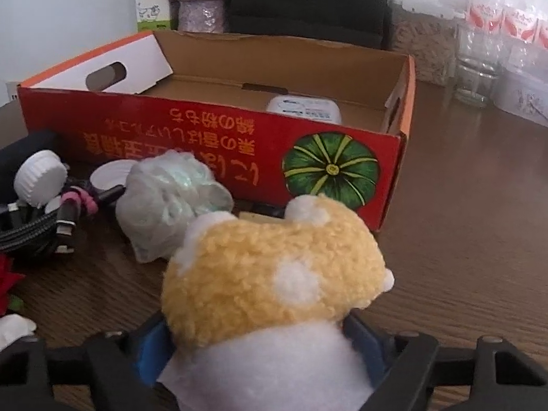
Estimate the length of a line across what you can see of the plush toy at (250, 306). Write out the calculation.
Real size: about 6.1 cm
Edges: (162, 300), (347, 313)
Apparent size = sqrt((347 - 162)^2 + (313 - 300)^2) = 185 px
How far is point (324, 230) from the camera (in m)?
0.14
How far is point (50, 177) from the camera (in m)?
0.23
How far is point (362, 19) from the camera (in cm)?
50.7
